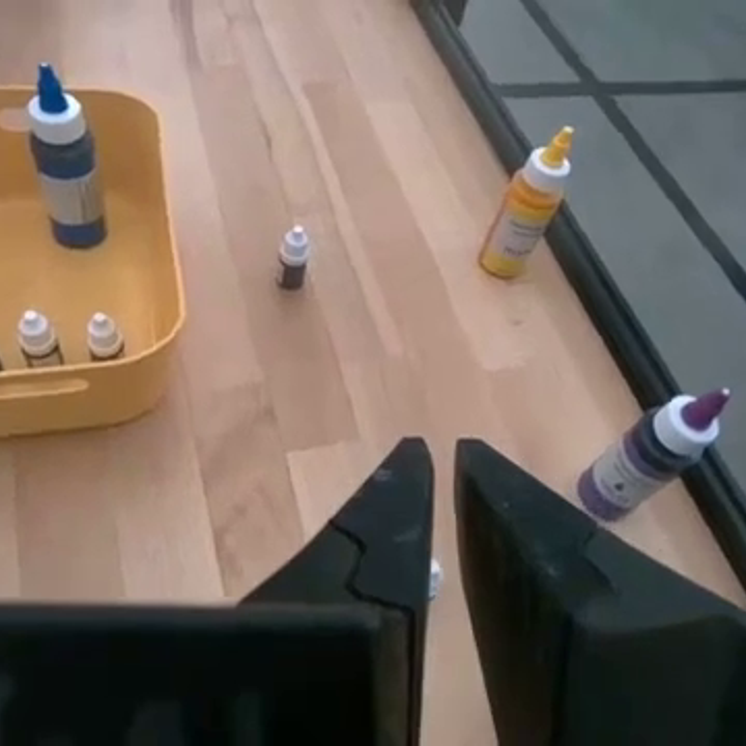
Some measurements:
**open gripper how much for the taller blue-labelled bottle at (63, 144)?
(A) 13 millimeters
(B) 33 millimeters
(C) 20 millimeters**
(B) 33 millimeters

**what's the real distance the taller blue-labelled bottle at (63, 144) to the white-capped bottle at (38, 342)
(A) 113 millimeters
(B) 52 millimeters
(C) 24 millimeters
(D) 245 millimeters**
(A) 113 millimeters

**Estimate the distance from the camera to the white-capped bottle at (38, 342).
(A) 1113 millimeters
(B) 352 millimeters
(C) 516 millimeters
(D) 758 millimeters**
(B) 352 millimeters

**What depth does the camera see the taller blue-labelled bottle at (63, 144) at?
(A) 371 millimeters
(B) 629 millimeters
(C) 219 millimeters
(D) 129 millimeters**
(A) 371 millimeters

